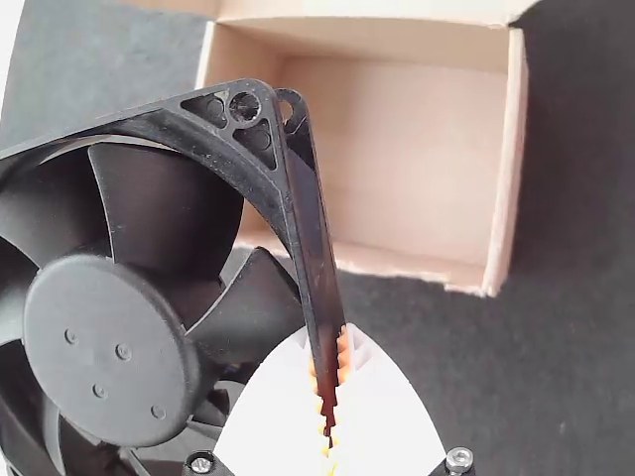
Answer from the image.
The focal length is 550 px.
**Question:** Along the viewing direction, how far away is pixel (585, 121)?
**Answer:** Around 11.4 in.

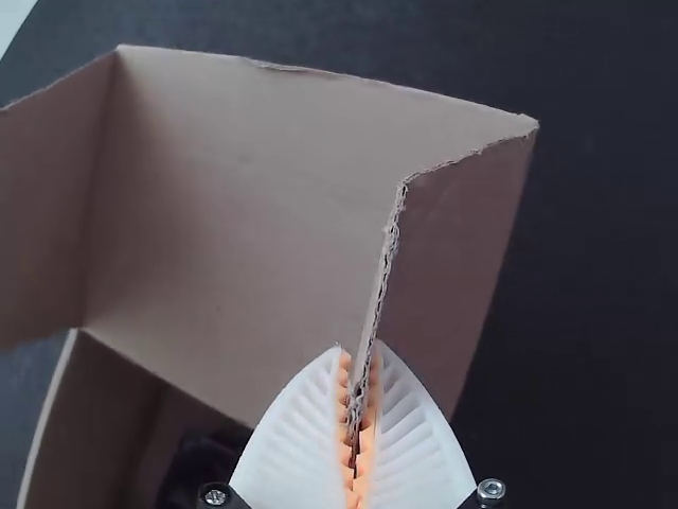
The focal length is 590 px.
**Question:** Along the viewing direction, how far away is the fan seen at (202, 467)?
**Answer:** Around 10.5 in.

